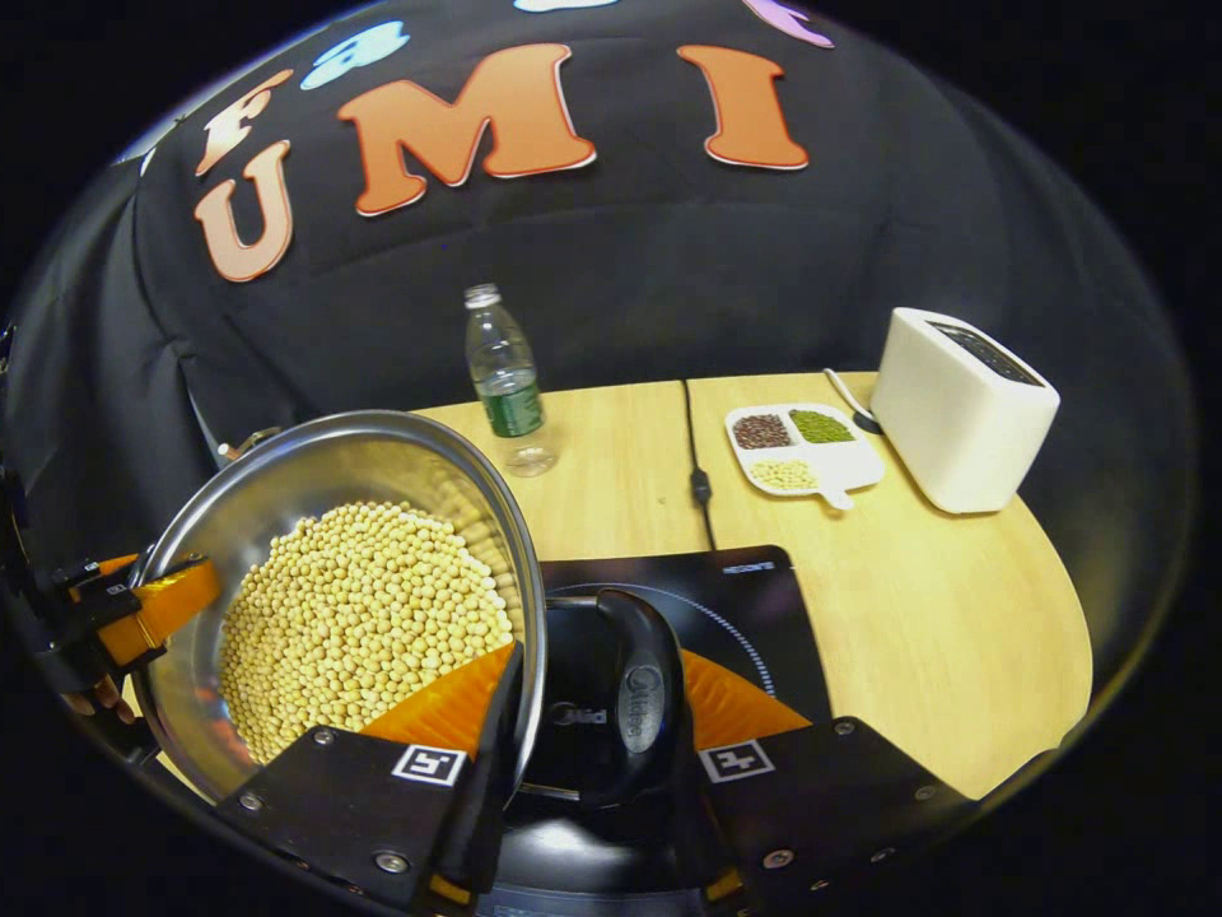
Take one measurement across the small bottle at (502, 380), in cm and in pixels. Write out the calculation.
Real size ≈ 6.3 cm
Endpoints: (475, 389), (535, 371)
Size in pixels = √((535 − 475)² + (389 − 371)²) = 63 px
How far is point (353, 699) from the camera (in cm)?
14.7
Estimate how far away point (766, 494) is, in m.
0.358
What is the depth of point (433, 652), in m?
0.164
